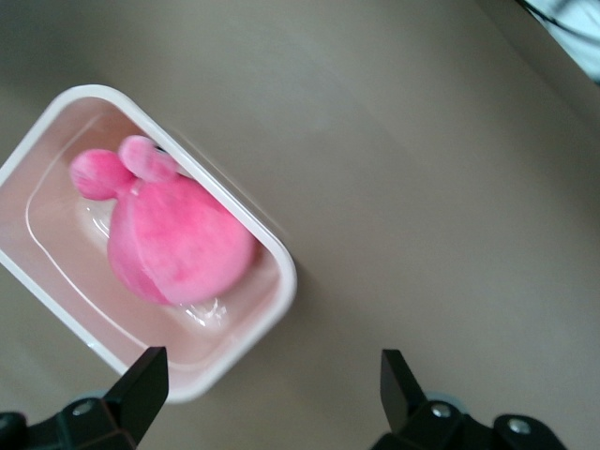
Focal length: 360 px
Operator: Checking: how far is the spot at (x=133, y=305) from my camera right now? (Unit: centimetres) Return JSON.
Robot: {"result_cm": 48.5}
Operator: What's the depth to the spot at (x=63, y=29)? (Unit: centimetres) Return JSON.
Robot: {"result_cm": 50.6}
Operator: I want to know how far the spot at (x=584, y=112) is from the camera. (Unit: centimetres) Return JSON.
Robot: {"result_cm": 47.5}
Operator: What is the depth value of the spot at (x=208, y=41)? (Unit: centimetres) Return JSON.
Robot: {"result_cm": 49.7}
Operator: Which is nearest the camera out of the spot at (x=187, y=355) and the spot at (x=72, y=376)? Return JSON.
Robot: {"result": "spot at (x=187, y=355)"}
